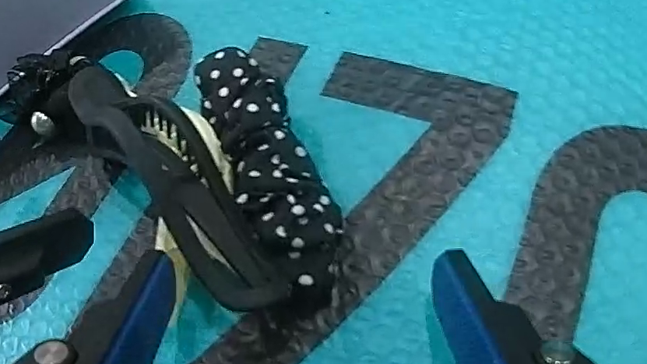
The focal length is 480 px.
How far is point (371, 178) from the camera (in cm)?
15.6
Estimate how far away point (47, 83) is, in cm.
18.6
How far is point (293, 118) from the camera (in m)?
0.177
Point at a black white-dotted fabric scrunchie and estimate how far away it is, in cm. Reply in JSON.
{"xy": [283, 198], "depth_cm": 13.3}
